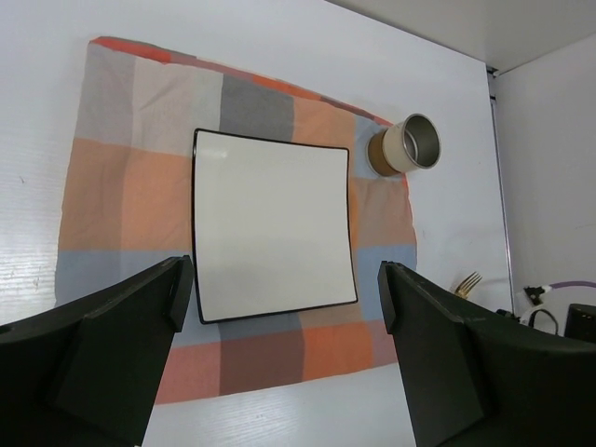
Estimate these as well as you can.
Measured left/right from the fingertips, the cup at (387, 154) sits 130 mm to the right.
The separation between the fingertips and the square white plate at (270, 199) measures 305 mm.
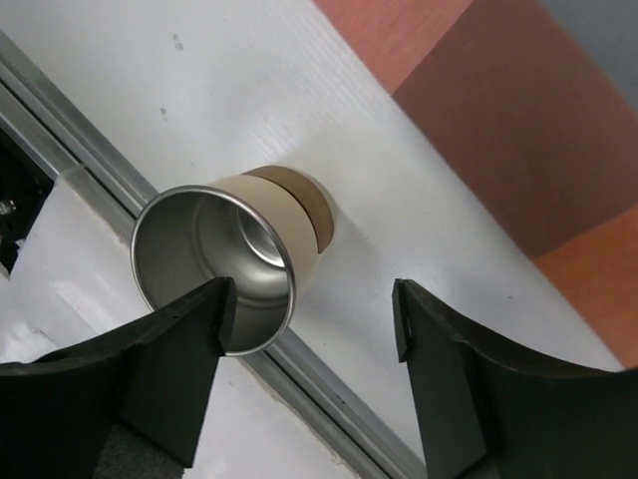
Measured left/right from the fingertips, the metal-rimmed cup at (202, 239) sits 62 mm to the left.
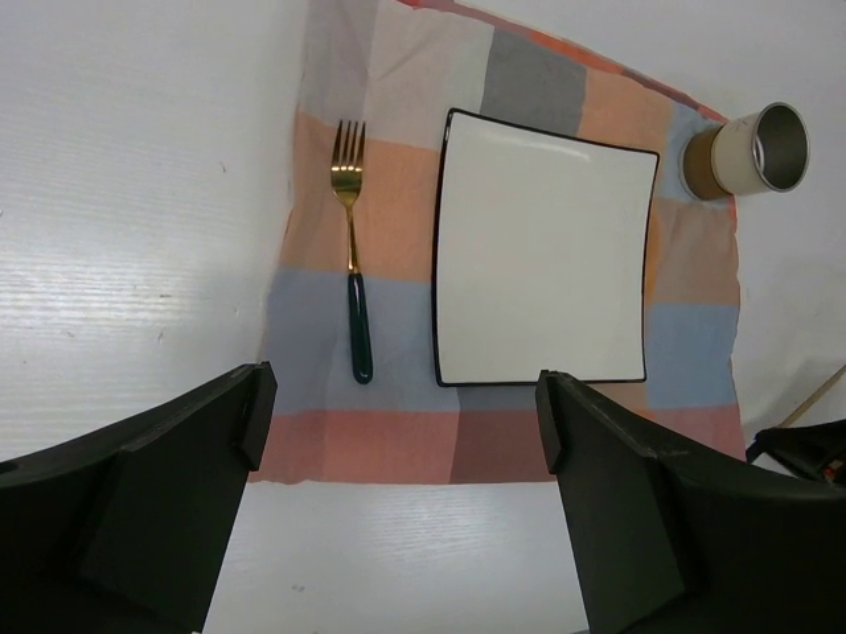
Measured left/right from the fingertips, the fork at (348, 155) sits 47 mm to the left.
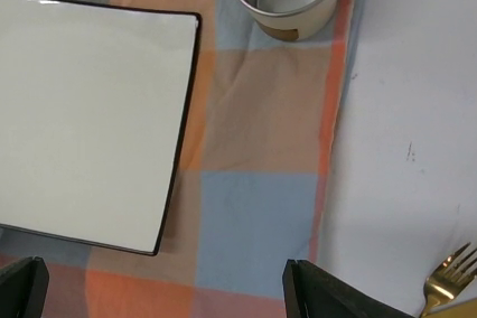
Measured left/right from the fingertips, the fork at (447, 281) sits 210 mm to the right.
